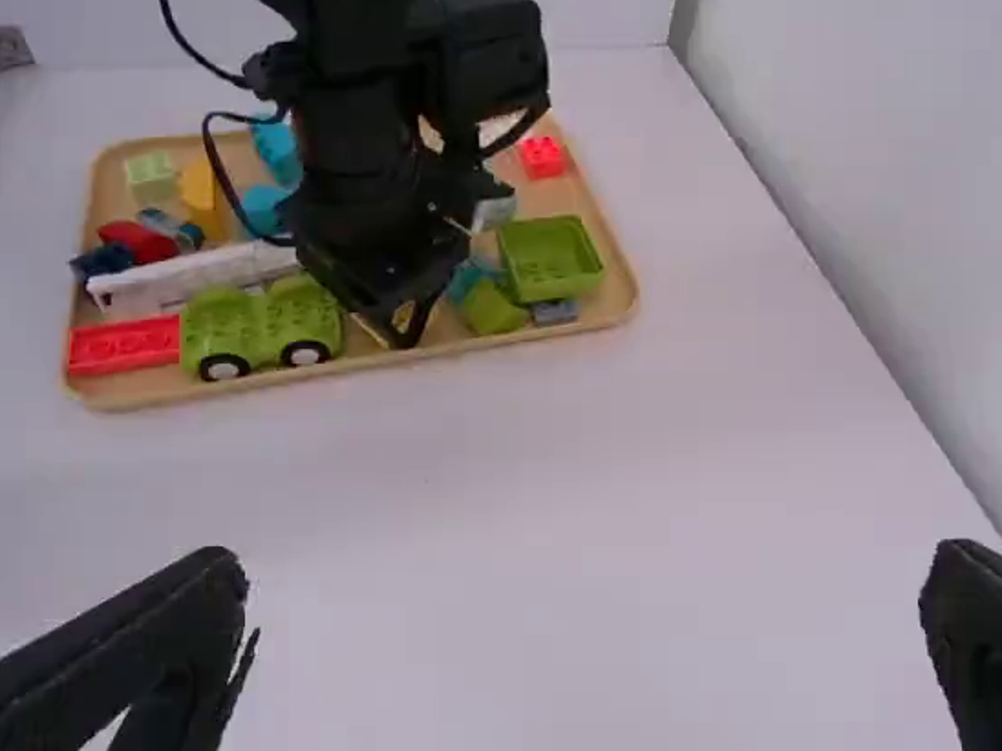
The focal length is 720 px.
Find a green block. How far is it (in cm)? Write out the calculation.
Position in the image: (485, 307)
Opposite edges: (468, 293), (511, 330)
Size in pixels = √((511 − 468)² + (330 − 293)²) = 57 px
Physical size ≈ 3.9 cm
Distance from the camera = focal length × physical size ÷ size in pixels = 720 × 3.9 ÷ 57 = 49.3 cm
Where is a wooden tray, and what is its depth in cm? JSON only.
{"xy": [607, 307], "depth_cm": 53.3}
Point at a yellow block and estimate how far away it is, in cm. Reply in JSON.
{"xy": [202, 194], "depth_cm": 51.4}
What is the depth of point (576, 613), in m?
0.387
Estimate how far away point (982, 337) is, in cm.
48.0
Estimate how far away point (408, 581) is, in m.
0.387
